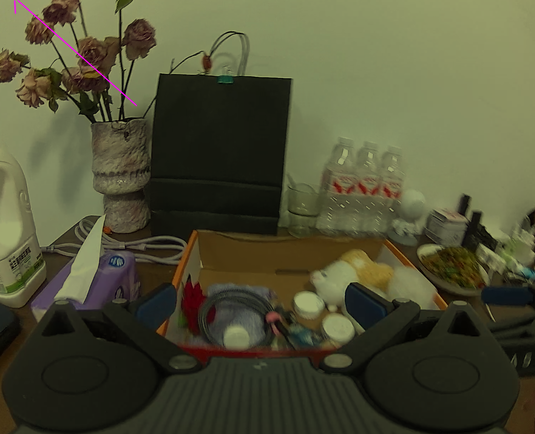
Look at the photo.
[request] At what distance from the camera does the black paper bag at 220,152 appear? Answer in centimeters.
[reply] 46.8
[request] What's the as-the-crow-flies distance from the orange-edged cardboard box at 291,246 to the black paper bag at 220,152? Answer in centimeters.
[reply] 21.1
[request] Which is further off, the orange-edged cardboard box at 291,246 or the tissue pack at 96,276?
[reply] orange-edged cardboard box
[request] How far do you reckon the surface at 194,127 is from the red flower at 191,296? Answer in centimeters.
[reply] 30.4
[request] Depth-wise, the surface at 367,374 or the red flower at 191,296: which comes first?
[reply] surface at 367,374
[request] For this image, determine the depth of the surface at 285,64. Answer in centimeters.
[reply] 50.8
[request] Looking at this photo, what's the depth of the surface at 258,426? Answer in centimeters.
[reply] 3.8
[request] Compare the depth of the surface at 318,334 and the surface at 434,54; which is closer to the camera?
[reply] surface at 318,334
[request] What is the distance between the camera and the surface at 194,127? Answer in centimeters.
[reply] 45.0
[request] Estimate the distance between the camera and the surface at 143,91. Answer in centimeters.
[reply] 50.8
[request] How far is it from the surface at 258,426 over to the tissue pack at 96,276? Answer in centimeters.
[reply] 29.4
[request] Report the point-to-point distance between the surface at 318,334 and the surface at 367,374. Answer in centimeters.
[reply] 25.1
